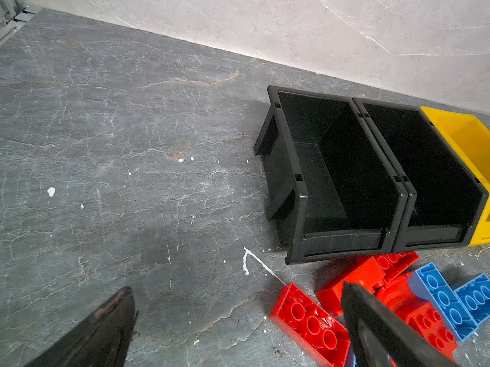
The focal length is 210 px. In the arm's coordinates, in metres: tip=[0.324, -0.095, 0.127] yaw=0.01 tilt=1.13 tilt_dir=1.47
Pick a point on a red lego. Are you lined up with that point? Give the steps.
Red lego: at (319, 334)
Going straight down, the gripper lands at: (211, 330)
Error right in the image ≈ 0.093 m
Error up in the image ≈ -0.004 m
Image right, in the arm's axes = (cos(yaw), sin(yaw)) = (cos(0.01), sin(0.01)) = (1.000, 0.010)
Image up, in the arm's axes = (-sin(yaw), cos(yaw)) = (-0.010, 1.000)
Move = error right × image right + error up × image up = 0.093 × (1.000, 0.010) + (-0.004) × (-0.010, 1.000) = (0.093, -0.003) m
New position = tip + move = (0.324, -0.095) + (0.093, -0.003) = (0.417, -0.098) m
Distance to move = √(0.093² + (-0.003)²) = 0.093 m
Lined up (within 0.02 m)? 0.093 ≥ 0.02, so no
